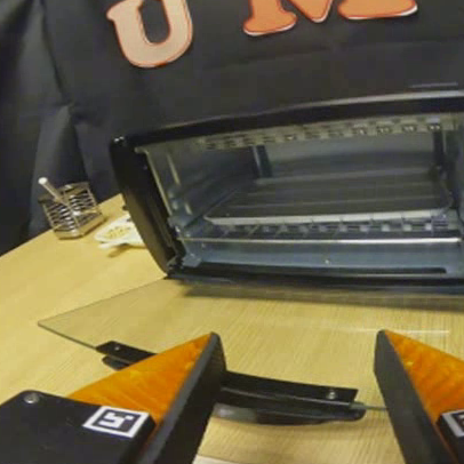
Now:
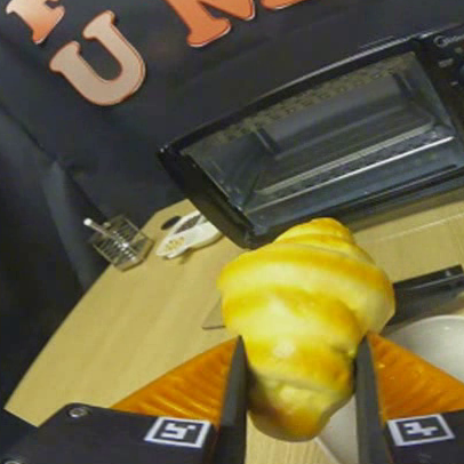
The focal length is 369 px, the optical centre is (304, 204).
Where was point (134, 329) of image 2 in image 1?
[34, 304]
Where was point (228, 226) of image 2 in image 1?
[155, 245]
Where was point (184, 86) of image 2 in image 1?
[220, 70]
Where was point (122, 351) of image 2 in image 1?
[12, 321]
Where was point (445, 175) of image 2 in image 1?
[426, 278]
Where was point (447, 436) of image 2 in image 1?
on the gripper
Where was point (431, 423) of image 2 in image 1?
on the gripper
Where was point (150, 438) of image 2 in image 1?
on the gripper
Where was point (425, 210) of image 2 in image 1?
[385, 315]
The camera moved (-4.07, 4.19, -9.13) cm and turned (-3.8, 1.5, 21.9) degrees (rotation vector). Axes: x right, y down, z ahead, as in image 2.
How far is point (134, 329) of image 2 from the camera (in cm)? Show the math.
In image 1: (34, 304)
Lens distortion: too large to triangulate
Depth by eye ≈ 46.2 cm
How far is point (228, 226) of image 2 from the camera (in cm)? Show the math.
In image 1: (155, 245)
Lens distortion: too large to triangulate
Depth by eye ≈ 41.8 cm
